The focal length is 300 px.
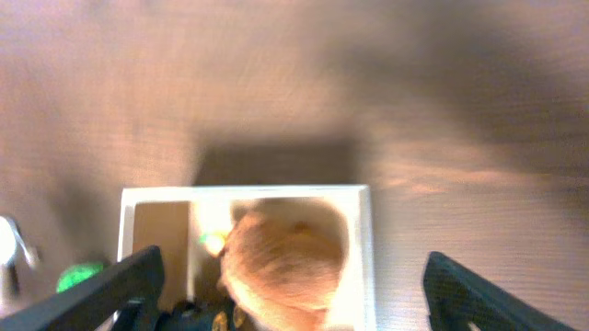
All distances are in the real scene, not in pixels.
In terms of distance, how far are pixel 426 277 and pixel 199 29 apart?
38.1 centimetres

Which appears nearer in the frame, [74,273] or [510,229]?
[510,229]

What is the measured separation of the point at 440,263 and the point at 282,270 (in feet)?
0.536

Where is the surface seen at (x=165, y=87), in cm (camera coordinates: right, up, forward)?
(-15.8, 9.5, 37.1)

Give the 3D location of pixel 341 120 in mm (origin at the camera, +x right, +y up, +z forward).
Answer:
(54, 47, 323)

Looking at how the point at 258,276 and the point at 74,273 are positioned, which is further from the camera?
the point at 74,273

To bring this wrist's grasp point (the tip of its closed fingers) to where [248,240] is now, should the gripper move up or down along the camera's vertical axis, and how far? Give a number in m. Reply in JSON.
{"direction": "down", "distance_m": 0.032}

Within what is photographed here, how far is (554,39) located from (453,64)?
0.312 ft

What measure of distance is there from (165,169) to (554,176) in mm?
405

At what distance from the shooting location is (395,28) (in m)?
0.325

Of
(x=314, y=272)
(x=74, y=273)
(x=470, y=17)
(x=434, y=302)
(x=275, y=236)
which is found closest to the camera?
(x=434, y=302)

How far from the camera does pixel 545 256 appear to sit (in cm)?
26.9

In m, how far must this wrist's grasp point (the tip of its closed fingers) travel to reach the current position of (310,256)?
0.153

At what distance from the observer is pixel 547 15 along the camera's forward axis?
0.297 meters

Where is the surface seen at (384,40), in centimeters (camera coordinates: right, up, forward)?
(10.1, 13.5, 32.6)

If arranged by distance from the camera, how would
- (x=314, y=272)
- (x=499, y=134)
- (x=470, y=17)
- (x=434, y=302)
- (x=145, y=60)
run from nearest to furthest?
1. (x=434, y=302)
2. (x=314, y=272)
3. (x=499, y=134)
4. (x=470, y=17)
5. (x=145, y=60)

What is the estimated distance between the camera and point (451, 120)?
0.301 meters

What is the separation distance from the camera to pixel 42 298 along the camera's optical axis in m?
0.364

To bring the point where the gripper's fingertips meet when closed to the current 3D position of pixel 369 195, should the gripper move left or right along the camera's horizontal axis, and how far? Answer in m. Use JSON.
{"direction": "right", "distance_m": 0.080}

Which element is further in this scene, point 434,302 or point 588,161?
point 588,161

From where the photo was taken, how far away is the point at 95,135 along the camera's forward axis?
382 millimetres

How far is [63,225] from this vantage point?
372mm

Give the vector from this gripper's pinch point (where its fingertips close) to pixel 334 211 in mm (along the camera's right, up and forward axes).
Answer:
(44, -14, 215)

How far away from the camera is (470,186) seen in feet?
0.950

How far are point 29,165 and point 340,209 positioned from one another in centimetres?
41.3

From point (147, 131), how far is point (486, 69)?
38.6cm

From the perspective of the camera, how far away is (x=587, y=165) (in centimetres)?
27.3
